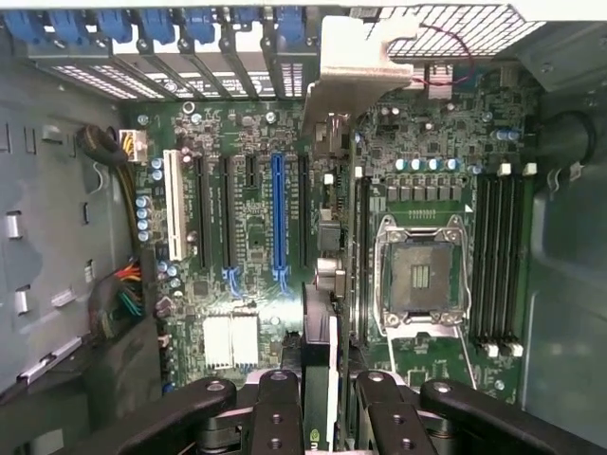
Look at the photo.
- Which way should the camera pan to push the CPU socket at (x=421, y=276) out of the frame as quickly as possible: right or left?
- left
- Towing the gpu at (x=322, y=326) and the CPU socket at (x=421, y=276) away from the lens together, is the CPU socket at (x=421, y=276) the trailing one?
- no
- Would the CPU socket at (x=421, y=276) be in the half of this photo touching the neighbouring image if the neighbour went on the right?
- yes
- If the arm drove the camera straight at either of the CPU socket at (x=421, y=276) or the gpu at (x=322, y=326) at the same speed, which would leave more time to stop before impact?
- the CPU socket
